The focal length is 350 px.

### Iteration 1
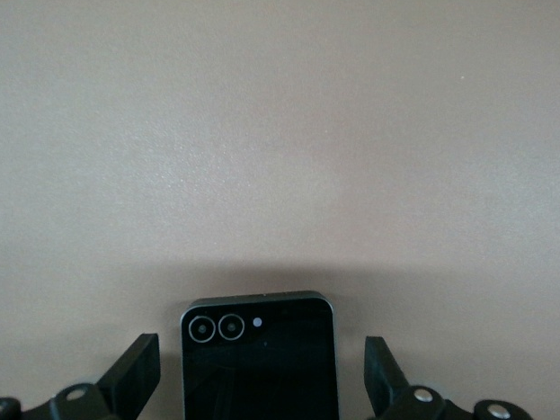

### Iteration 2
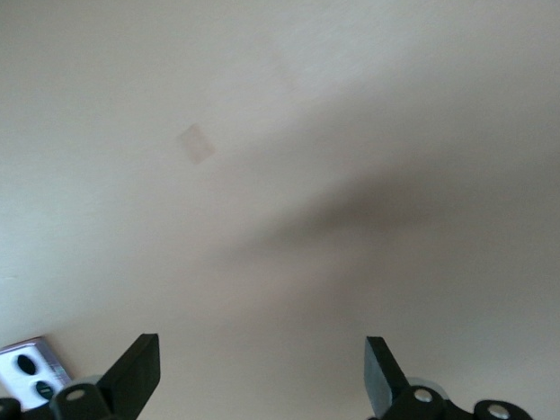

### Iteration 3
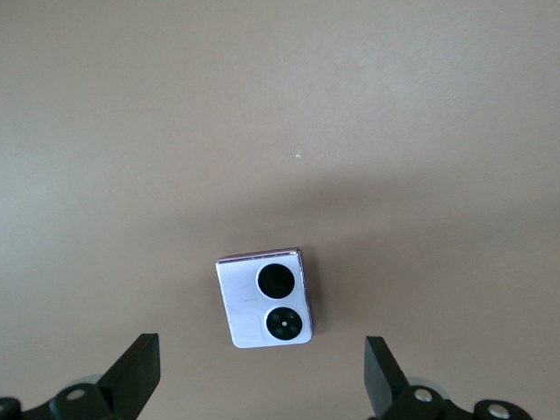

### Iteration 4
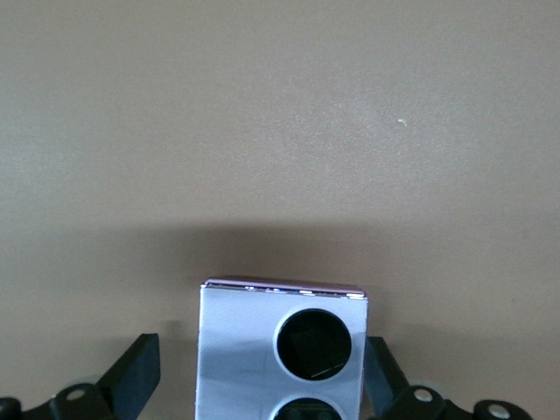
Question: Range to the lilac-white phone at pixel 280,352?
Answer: 15.0 centimeters

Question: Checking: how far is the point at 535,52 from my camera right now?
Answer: 15.3 centimeters

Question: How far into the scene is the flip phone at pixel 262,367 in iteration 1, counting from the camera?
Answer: 15.3 centimeters

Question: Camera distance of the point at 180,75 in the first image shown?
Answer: 18.1 centimeters

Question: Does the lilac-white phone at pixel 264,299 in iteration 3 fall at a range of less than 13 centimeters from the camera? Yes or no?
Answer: no

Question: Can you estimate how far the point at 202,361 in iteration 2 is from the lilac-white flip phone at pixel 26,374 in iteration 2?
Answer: 22.4 centimeters

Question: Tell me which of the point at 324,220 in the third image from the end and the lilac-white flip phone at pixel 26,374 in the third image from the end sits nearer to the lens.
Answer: the point at 324,220 in the third image from the end

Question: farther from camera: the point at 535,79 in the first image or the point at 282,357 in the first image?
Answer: the point at 535,79 in the first image

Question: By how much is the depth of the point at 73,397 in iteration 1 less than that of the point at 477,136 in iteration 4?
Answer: 5.3 centimeters

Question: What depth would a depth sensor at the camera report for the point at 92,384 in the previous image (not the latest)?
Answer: 11.0 centimeters

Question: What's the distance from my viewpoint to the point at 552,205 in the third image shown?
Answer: 26.8 centimeters

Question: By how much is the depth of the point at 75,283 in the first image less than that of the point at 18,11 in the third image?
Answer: 12.9 centimeters

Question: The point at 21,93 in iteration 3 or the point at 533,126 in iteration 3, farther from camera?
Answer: the point at 21,93 in iteration 3

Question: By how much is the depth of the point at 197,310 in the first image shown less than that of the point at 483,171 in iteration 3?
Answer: 11.8 centimeters

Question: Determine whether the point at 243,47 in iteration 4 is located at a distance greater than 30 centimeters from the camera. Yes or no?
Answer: no

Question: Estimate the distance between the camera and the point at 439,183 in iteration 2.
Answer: 28.3 centimeters

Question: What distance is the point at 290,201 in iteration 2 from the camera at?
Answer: 30.9 centimeters

